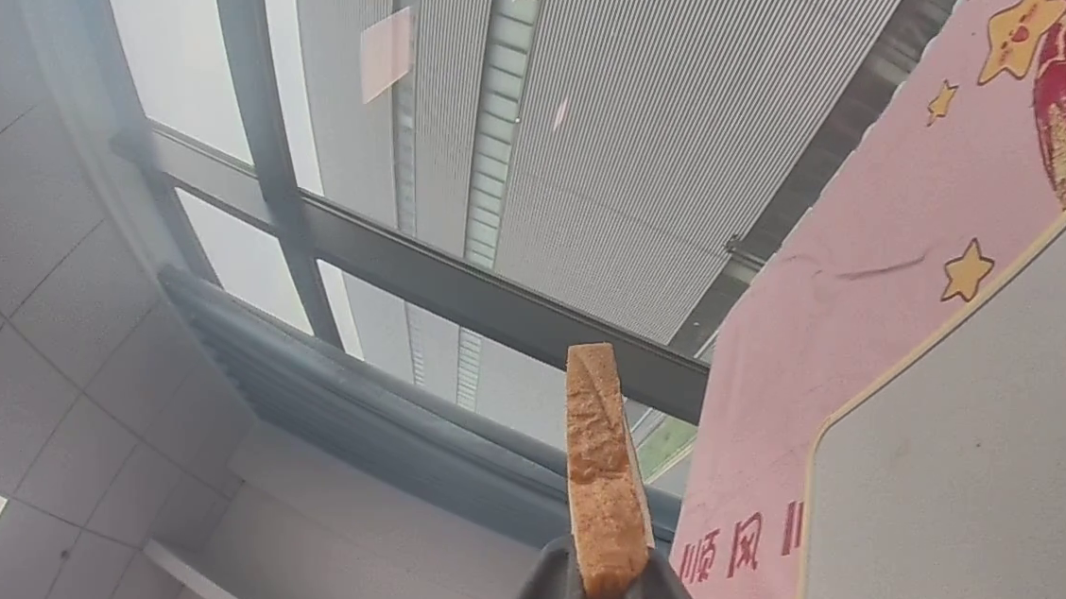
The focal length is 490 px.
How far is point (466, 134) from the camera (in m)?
1.112
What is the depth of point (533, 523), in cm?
231.8
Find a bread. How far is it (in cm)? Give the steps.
Location: (609, 477)
Endpoints: (568, 481), (639, 472)
Span in pixels = sqrt((639 - 568)^2 + (481 - 472)^2) = 72 px
Physical span ≈ 1.4 cm
Depth = focal length * physical span / span in pixels = 490 * 1.4 / 72 = 9.5 cm
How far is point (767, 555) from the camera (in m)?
0.303
